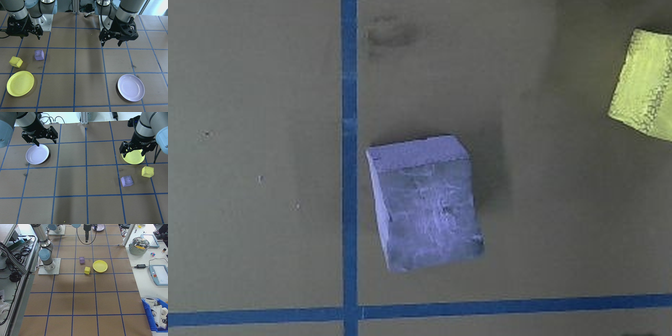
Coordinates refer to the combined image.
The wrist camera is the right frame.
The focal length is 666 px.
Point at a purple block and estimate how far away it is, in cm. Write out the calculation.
Pixel: (423, 202)
Endpoints: (415, 140), (435, 266)
Apparent size = √((435 - 415)² + (266 - 140)²) = 128 px
Physical size ≈ 7.8 cm
Depth = focal length × physical size / apparent size = 666 × 7.8 / 128 = 40.6 cm
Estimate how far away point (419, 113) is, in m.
0.434
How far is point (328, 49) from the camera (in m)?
0.422
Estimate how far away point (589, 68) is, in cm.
43.5
